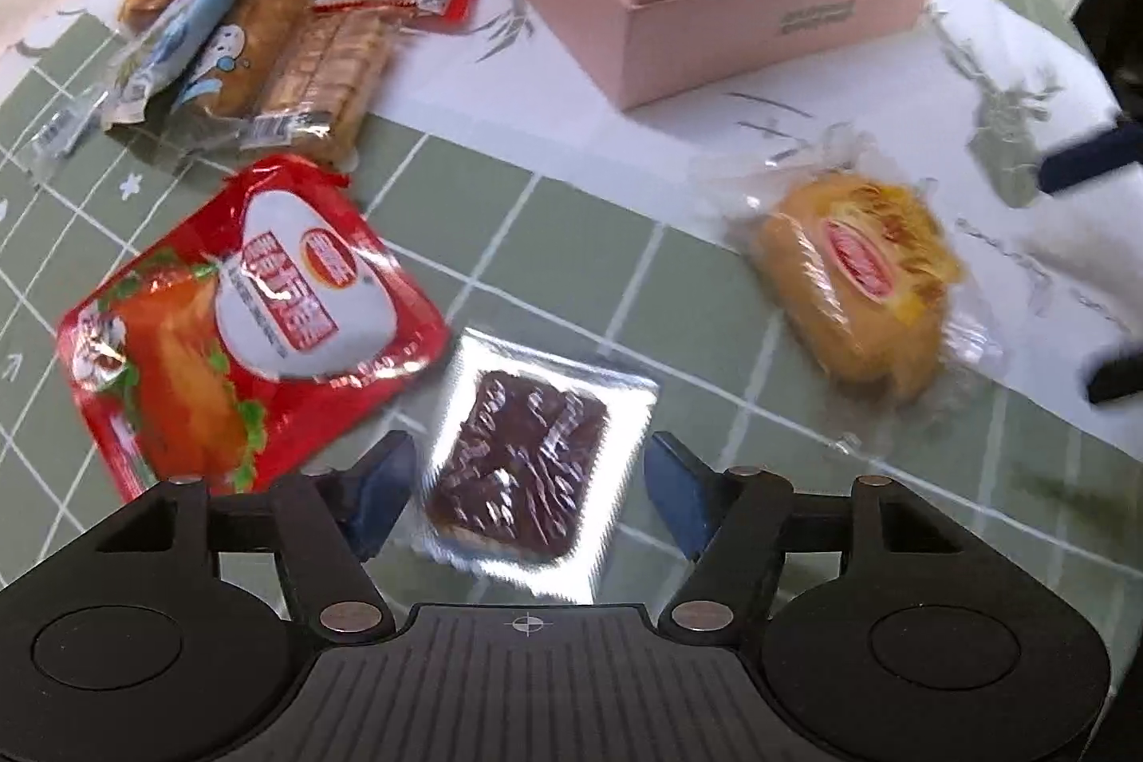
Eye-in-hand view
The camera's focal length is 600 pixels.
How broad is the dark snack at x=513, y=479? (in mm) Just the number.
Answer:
38
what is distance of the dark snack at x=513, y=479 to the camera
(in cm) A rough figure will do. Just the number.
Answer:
16
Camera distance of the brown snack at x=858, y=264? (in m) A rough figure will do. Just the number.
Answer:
0.16
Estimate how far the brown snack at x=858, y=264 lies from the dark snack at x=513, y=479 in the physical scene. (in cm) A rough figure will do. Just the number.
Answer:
12
